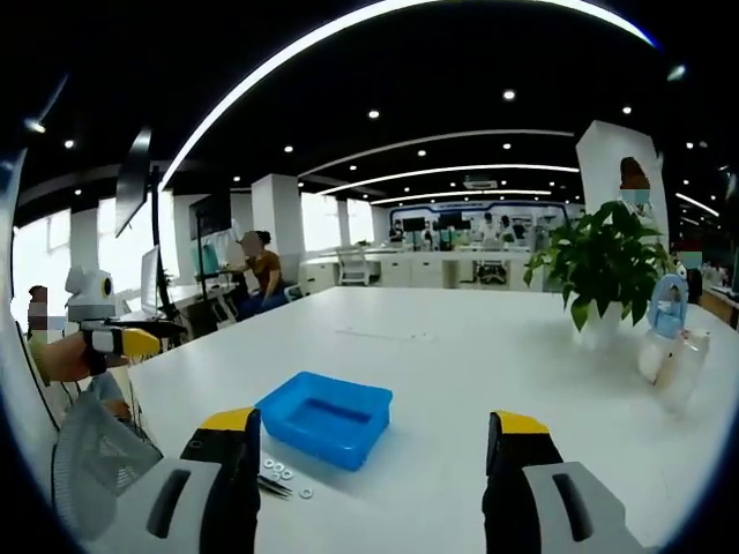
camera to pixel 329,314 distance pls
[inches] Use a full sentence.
Looking through the camera, pixel 329,314 is about 35.0in away.

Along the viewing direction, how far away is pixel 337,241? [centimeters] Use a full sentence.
Seen from the camera, pixel 337,241 lies at a depth of 536.9cm.

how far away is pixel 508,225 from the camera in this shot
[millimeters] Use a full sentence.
The distance between the lens and pixel 508,225 is 4602mm.

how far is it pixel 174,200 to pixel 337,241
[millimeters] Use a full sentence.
Measured point to point, pixel 174,200 and pixel 337,241 are 3613mm apart.

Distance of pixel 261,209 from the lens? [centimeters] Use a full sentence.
The range from the camera to pixel 261,209 is 373.1cm.

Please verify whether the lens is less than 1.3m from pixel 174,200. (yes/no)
No.

